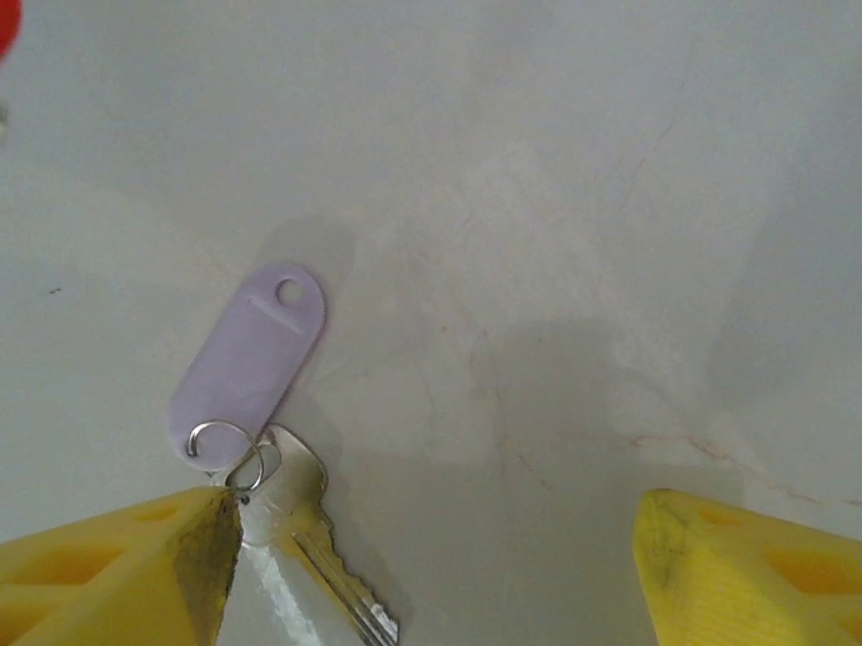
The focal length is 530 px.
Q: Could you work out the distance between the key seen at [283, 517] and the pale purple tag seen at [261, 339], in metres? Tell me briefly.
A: About 0.039 meters.
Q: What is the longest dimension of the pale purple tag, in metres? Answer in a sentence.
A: It comes to about 0.050 meters.
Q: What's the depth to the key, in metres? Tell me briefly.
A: Estimated at 0.113 meters.
